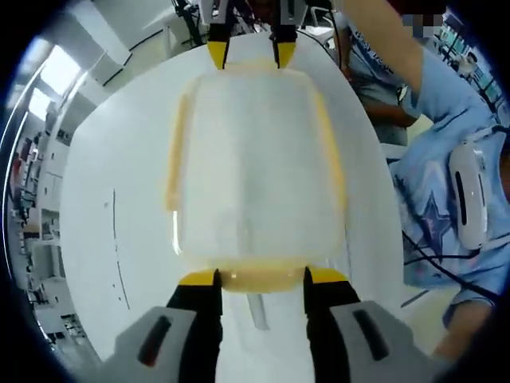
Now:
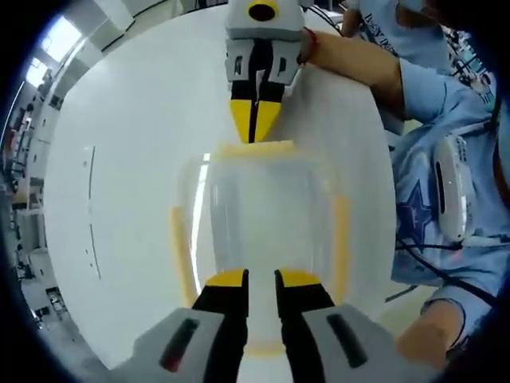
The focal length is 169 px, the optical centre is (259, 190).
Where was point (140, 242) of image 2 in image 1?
[173, 284]
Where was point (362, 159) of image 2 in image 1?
[368, 191]
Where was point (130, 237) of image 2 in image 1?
[162, 279]
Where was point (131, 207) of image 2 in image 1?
[161, 253]
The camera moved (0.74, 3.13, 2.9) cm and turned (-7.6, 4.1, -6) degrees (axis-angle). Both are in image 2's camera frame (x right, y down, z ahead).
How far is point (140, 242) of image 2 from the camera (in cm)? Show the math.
Match in image 1: (173, 284)
Lens distortion: too large to triangulate
Depth by eye ~ 20.6 cm
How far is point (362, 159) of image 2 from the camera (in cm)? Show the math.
Match in image 1: (368, 191)
Lens distortion: too large to triangulate
Depth by eye ~ 20.4 cm
